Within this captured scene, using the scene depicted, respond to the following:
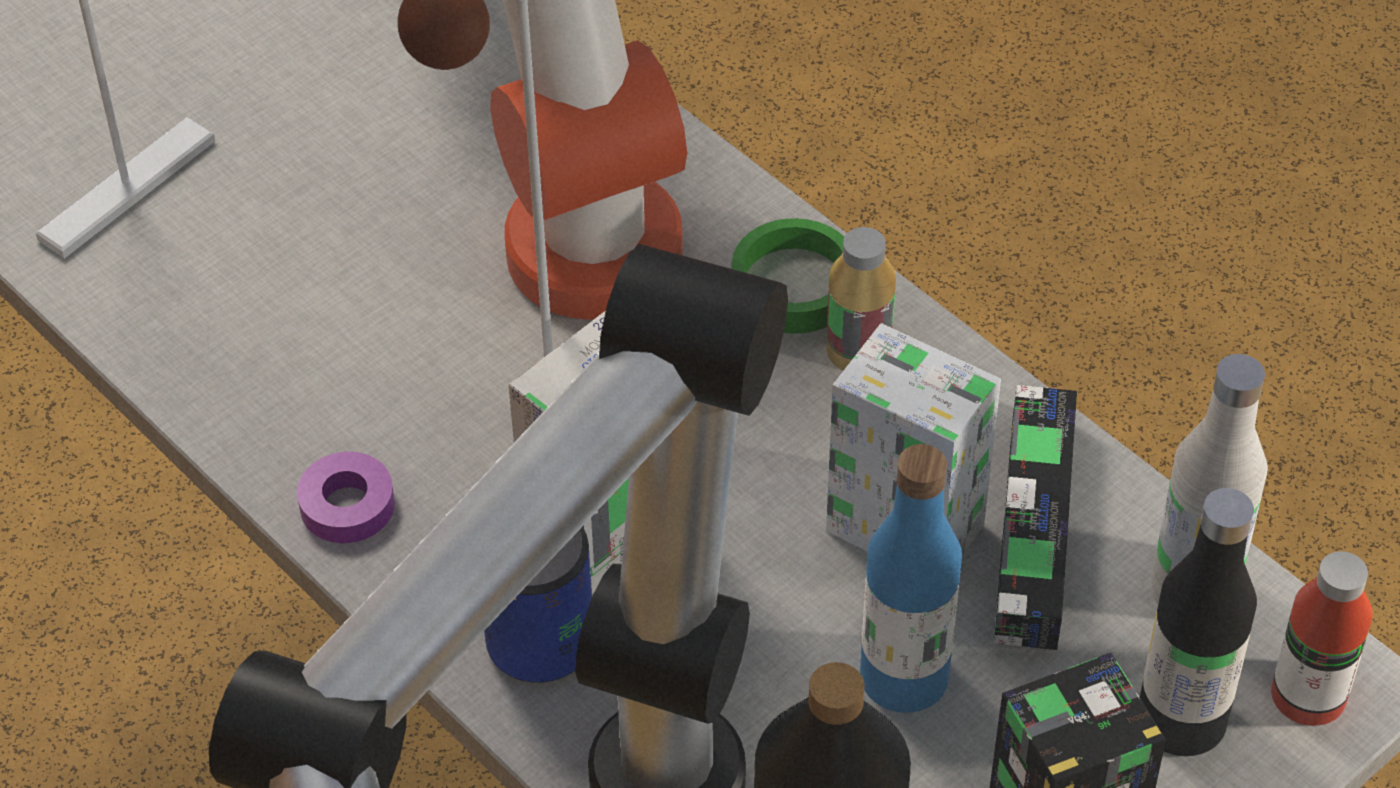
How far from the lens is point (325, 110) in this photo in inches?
89.31

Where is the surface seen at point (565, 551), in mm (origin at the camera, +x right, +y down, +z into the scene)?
(-87, 102, 1854)

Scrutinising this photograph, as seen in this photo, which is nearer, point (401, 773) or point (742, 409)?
point (742, 409)

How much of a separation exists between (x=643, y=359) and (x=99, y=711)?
5.012 feet

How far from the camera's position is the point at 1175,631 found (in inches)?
70.33

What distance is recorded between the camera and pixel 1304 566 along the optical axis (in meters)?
3.04

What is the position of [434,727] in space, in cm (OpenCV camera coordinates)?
(-27.2, 34.1, 292.2)

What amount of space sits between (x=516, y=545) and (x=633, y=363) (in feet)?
0.39

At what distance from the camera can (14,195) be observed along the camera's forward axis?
2212 mm

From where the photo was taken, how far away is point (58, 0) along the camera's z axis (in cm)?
235.2

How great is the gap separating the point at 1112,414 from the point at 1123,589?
48.33 inches

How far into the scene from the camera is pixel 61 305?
84.22 inches

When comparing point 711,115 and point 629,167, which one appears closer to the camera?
point 629,167

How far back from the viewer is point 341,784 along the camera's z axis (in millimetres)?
1547

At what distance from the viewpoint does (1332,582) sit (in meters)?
1.80

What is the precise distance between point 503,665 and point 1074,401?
1.470ft

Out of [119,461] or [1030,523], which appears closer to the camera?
[1030,523]

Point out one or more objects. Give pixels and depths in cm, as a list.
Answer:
- bottle (1323, 642): 182.2 cm
